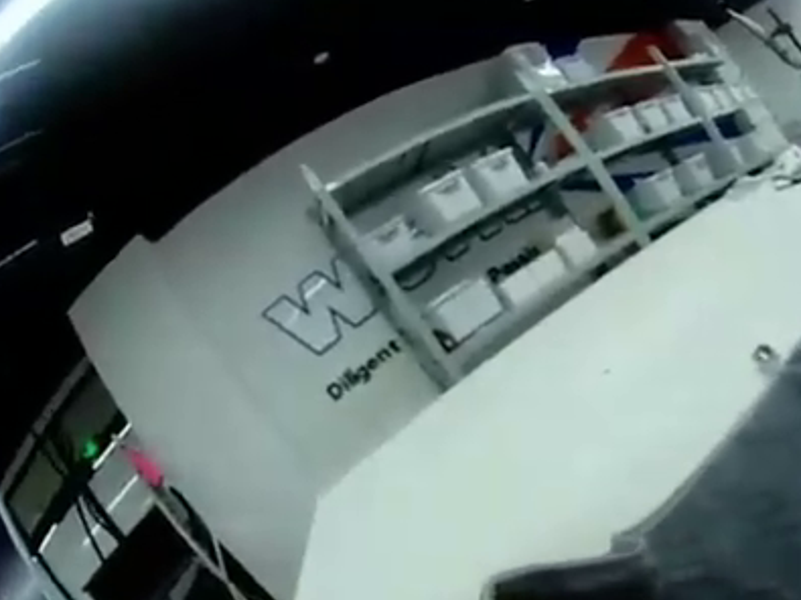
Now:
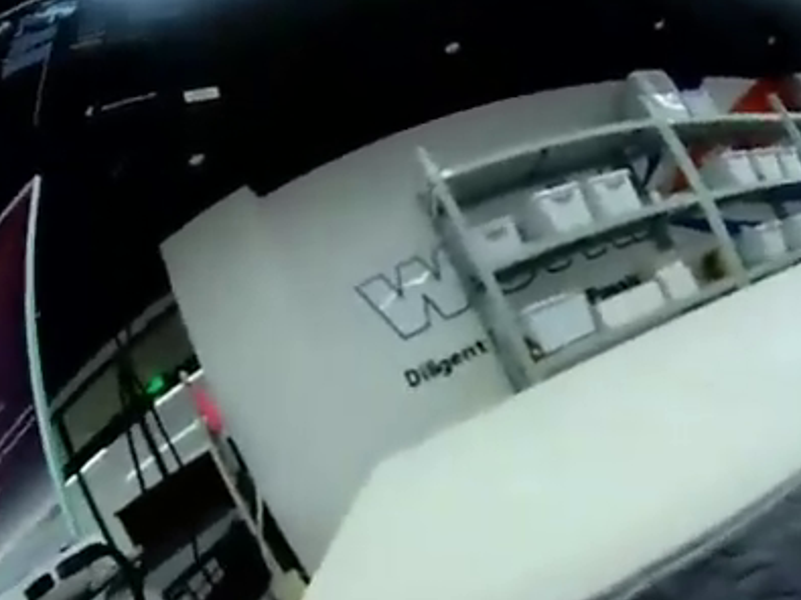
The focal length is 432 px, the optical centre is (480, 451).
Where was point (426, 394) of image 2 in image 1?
[350, 402]
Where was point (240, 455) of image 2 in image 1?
[186, 502]
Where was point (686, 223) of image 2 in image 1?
[577, 186]
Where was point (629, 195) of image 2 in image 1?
[515, 173]
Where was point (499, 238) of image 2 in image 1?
[393, 239]
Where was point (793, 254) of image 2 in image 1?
[690, 198]
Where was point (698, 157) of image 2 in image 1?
[581, 120]
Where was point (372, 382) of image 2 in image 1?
[295, 401]
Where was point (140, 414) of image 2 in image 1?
[83, 482]
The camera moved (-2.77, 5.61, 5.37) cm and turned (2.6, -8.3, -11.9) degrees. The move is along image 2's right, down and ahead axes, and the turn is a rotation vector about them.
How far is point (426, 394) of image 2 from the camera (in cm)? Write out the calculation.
Same point in image 1: (350, 402)
Lens distortion: small
Without the rotation = (350, 402) rotated by (-2.6, 8.3, 11.9) degrees = (426, 404)
Parallax in y = 404 - 394 = 10 px
Pixels from centre = 404 - 451 = -47 px
Depth = (focal length * move down - pixels from centre * move ahead) / parallax = (432 * 5.61 - (-47) * 5.37) / 10 = (2423.52 - (-252.39)) / 10 = 2675.91 / 10 = 267.6 cm
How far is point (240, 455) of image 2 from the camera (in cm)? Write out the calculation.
Same point in image 1: (186, 502)
Lens distortion: too large to triangulate
Depth ≈ 227.9 cm
